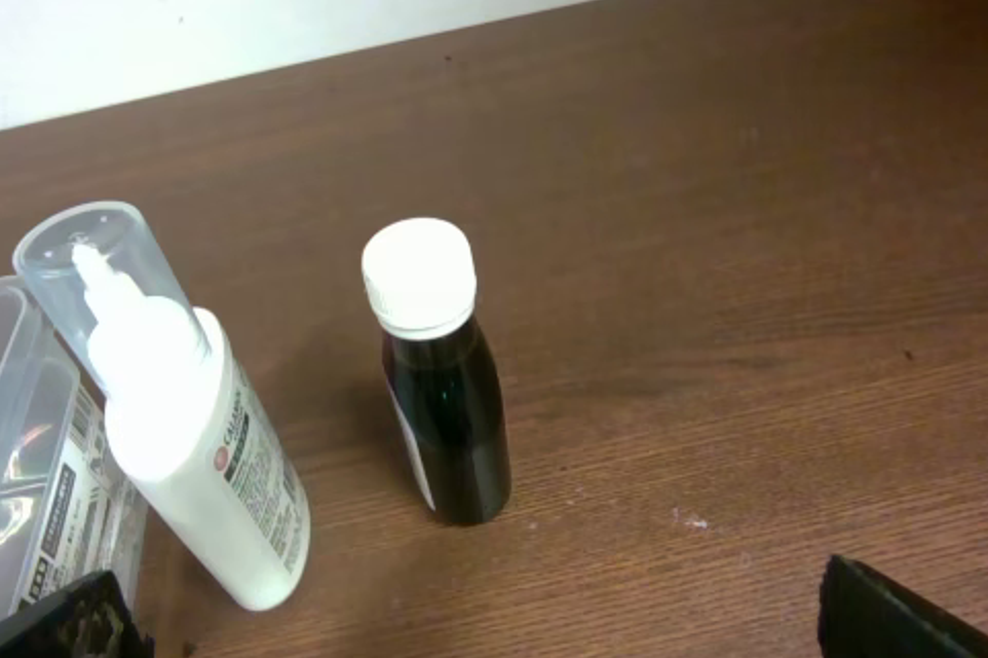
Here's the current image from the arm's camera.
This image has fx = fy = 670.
Input: The arm must reach the white cap @ (418, 264), starting from the white bottle @ (194, 441); which direction across the image is that, left or right?
A) left
B) right
Output: B
Input: To crop the white cap @ (418, 264) out of the photo while keeping the white bottle @ (194, 441), which edge should you trim from: bottom or top?
A) bottom
B) top
Output: B
Input: Which edge should a side-to-side scan start from, right or left, if the glossy dark bottle @ (440, 369) is meant to come after the white bottle @ (194, 441)?
A) right
B) left
Output: B
Input: Trimming the picture strip by strip from its top, does the white cap @ (418, 264) survive longer than the glossy dark bottle @ (440, 369)?
A) no
B) yes
Output: A
